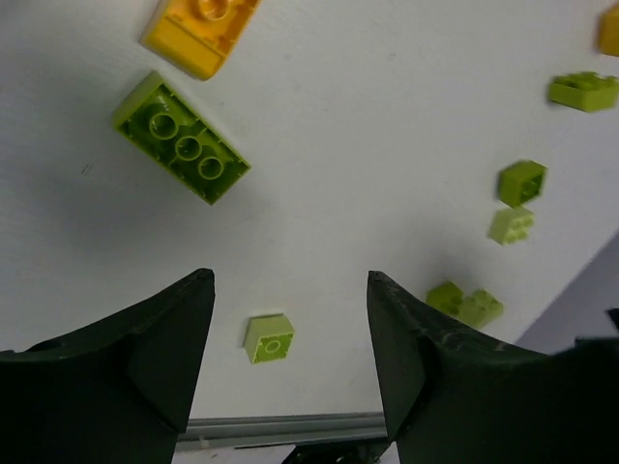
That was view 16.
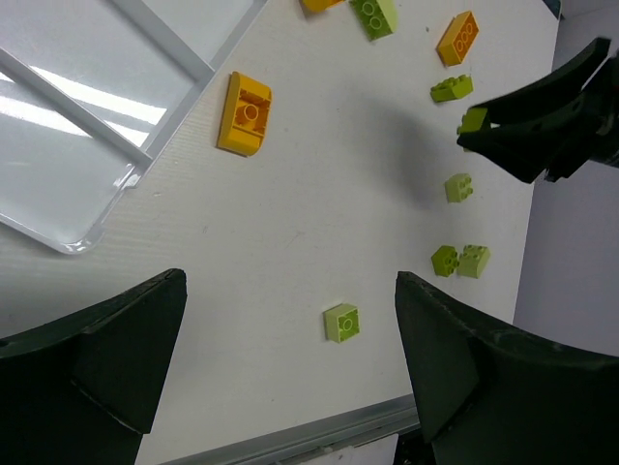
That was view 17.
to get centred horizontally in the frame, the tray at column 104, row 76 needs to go right.
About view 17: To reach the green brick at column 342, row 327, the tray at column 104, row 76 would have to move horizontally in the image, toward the right.
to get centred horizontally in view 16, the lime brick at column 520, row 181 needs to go left.
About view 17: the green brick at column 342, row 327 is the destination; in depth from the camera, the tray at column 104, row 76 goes farther
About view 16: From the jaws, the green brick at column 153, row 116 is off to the left as seen in the photo.
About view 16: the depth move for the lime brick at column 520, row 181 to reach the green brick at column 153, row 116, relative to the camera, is closer
